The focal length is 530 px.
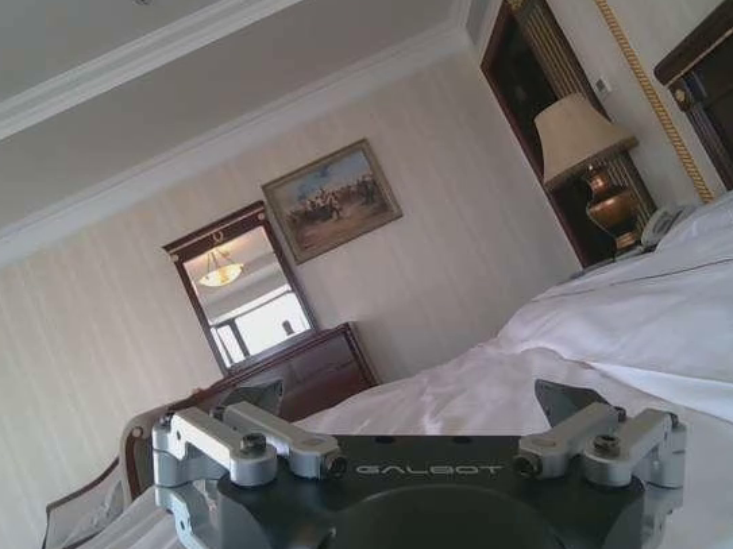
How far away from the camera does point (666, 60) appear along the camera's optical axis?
1.766 meters

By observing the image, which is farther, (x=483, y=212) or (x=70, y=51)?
(x=483, y=212)

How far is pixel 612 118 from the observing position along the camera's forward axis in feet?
7.798

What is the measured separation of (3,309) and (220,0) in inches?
102.39

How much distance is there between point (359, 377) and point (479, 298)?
3.343 feet

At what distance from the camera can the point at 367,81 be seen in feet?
12.139

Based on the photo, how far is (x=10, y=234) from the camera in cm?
372.5

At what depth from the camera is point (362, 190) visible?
11.904 feet

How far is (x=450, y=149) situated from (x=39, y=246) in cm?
292.2

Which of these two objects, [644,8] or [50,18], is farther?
[50,18]

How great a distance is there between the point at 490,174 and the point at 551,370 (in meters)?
3.032

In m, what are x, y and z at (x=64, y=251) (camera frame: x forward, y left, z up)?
(3.706, 2.088, 0.159)

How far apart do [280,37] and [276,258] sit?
1.381 meters

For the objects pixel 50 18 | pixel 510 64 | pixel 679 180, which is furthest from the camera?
pixel 510 64

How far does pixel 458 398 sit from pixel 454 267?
2.739 meters

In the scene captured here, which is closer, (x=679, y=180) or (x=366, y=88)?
(x=679, y=180)

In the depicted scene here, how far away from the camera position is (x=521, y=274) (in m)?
3.525

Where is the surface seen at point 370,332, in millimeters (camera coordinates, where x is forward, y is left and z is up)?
(3552, -30, -388)

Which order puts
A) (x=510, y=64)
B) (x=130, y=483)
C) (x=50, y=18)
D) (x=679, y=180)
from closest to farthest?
(x=679, y=180)
(x=50, y=18)
(x=130, y=483)
(x=510, y=64)

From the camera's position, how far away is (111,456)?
356.9 cm

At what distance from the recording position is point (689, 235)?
1.450m

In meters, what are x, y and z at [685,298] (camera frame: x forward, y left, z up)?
(0.561, -0.347, -0.027)

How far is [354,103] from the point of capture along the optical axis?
3691mm
